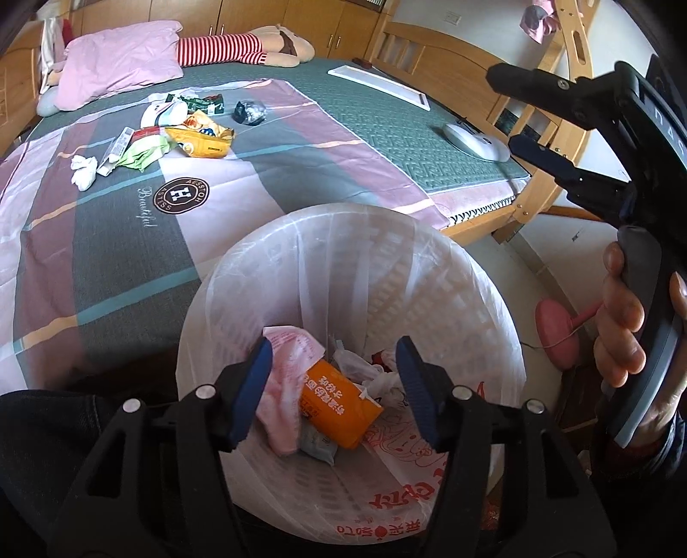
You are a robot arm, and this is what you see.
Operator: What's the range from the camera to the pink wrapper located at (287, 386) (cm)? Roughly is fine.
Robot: 24 centimetres
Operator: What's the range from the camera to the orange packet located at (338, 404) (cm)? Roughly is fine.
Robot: 27 centimetres
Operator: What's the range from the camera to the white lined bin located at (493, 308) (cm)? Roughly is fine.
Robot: 22 centimetres
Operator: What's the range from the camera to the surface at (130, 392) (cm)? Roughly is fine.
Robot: 18 centimetres
